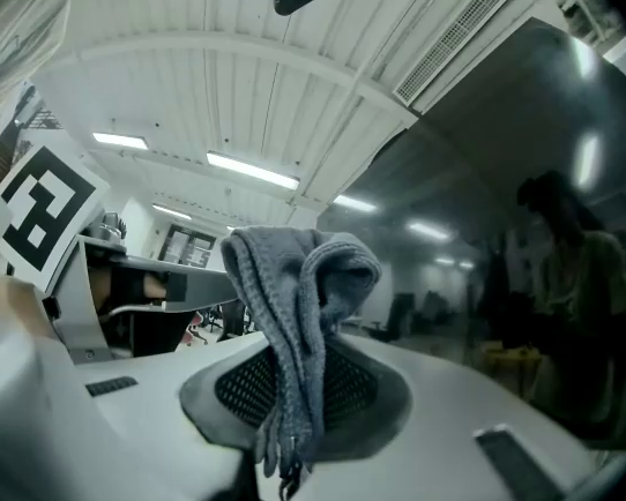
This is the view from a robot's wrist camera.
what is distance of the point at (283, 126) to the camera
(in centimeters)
167.3 cm.
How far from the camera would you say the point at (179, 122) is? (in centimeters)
159.0 cm.
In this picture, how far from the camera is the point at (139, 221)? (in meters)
3.263 m from the camera.
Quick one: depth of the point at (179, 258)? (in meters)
Depth: 4.158 m.
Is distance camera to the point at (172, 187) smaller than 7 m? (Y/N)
Y
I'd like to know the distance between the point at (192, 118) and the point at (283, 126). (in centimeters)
120.6 cm
